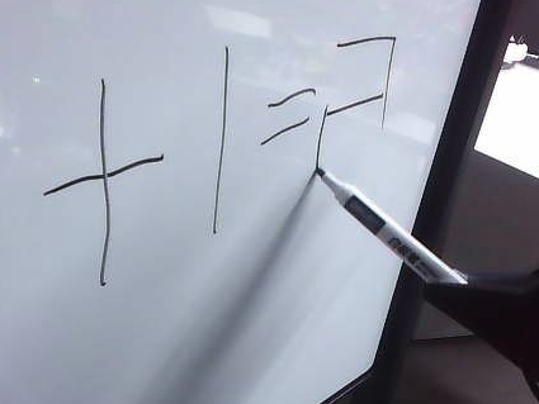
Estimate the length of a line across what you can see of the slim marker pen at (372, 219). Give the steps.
Physical size ≈ 11.0 cm
Edge pixels: (321, 179), (453, 284)
Size in pixels = √((453 - 321)² + (284 - 179)²) = 169 px
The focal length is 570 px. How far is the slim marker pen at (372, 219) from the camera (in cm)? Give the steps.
Distance from the camera = focal length × physical size / size in pixels = 570 × 11.0 / 169 = 37.1 cm
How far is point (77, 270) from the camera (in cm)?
28.6
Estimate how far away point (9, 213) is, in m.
0.246
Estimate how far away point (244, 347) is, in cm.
42.7
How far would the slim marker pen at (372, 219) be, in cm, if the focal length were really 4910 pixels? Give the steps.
Distance from the camera = focal length × physical size / size in pixels = 4910 × 11.0 / 169 = 319.6 cm
